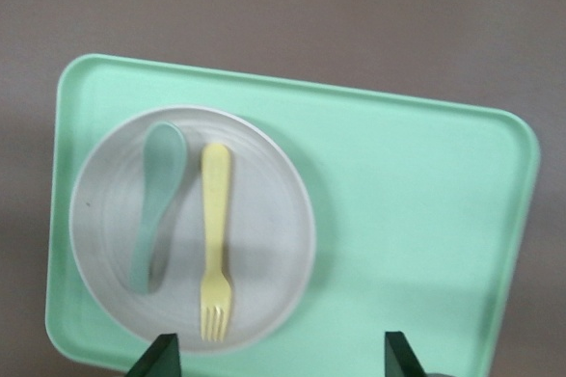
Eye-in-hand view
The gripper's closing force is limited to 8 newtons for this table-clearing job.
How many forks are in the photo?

There is one fork.

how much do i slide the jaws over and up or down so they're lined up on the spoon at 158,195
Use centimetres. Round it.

Left 11 centimeters; up 5 centimeters.

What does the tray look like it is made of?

Smooth plastic

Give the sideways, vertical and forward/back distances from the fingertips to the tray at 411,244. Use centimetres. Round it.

Right 9 centimeters; up 1 centimeter; forward 13 centimeters.

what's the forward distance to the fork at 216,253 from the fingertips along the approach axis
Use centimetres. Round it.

14 centimeters.

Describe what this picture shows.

A pale round plate holding a blue-green spoon and a yellow fork sits on a mint green tray on a brown surface.

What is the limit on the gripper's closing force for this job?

The closing force is limited to 8 newtons.

